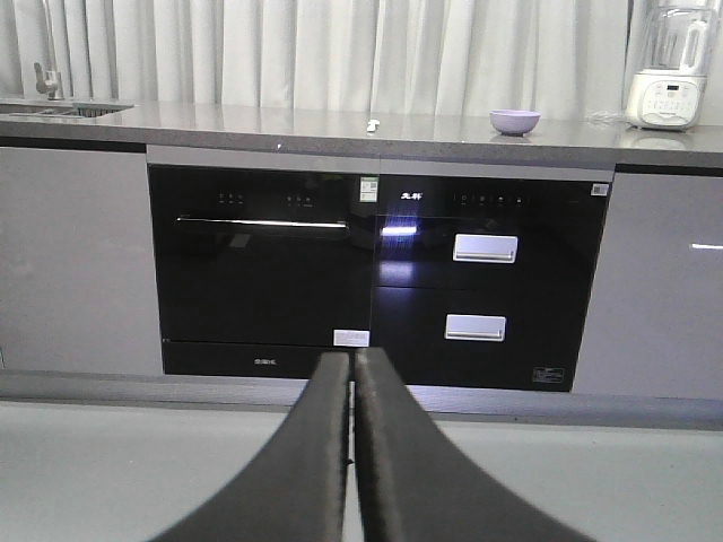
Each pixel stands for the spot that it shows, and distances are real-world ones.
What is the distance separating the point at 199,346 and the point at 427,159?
81.1cm

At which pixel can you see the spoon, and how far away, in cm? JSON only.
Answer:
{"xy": [373, 124], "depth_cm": 156.4}

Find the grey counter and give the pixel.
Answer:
(226, 115)

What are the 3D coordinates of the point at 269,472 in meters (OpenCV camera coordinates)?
(-0.010, 0.030, 0.076)

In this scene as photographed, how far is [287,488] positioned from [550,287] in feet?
5.099

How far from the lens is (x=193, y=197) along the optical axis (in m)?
1.446

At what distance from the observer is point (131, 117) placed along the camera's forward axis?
1553 mm

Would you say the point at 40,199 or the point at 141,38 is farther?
the point at 141,38

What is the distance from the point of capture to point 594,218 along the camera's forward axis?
57.11 inches

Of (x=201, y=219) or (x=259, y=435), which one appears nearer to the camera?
(x=201, y=219)

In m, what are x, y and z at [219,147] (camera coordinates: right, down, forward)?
(-0.312, -0.250, 1.401)

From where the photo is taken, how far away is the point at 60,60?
195.0 centimetres

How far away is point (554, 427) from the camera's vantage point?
1.647 meters

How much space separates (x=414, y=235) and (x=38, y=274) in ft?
3.298

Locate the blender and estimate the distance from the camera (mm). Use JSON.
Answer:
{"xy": [667, 79], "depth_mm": 1676}

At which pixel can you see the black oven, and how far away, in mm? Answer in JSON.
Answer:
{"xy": [264, 272], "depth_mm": 1514}

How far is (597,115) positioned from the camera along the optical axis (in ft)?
6.452

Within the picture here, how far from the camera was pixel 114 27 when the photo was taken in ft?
6.329

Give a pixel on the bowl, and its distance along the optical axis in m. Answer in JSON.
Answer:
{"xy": [515, 120], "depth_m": 1.462}

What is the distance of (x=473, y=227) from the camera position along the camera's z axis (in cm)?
146.5

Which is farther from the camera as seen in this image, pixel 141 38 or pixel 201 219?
pixel 141 38

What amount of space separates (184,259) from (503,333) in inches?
35.13
